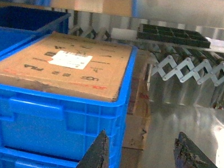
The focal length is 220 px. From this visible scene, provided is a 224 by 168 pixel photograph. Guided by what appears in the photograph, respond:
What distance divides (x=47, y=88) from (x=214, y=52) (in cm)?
129.4

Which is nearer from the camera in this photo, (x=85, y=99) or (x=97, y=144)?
(x=97, y=144)

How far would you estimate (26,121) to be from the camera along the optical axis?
17.66 inches

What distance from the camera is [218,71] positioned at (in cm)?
135.8

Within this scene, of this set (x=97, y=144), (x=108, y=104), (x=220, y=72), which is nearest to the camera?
(x=97, y=144)

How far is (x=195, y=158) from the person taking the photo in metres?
0.076

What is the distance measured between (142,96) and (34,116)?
0.681 meters

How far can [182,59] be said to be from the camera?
4.363ft

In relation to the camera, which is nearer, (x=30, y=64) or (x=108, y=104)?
(x=108, y=104)

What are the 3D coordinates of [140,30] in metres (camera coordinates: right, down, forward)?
(0.192, -0.357, 1.499)

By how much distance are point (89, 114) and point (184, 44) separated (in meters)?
1.188

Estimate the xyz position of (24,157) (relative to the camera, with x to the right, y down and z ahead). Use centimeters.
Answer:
(-18.6, 15.7, 47.6)

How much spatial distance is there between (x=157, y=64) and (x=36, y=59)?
2.887 feet

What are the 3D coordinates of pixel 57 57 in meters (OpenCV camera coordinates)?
(-0.147, -0.071, 0.611)

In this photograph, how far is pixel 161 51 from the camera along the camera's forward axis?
1.392m

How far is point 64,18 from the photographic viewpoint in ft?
3.508

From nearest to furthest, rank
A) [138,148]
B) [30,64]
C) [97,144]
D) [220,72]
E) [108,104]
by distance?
[97,144] < [108,104] < [30,64] < [138,148] < [220,72]

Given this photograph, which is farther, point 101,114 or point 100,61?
point 100,61

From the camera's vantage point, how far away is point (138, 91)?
0.872 metres

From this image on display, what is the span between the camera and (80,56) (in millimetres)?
635

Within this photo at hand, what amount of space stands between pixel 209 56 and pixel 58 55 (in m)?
1.082

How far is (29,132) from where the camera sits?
462mm

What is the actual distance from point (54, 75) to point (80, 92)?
0.321 ft
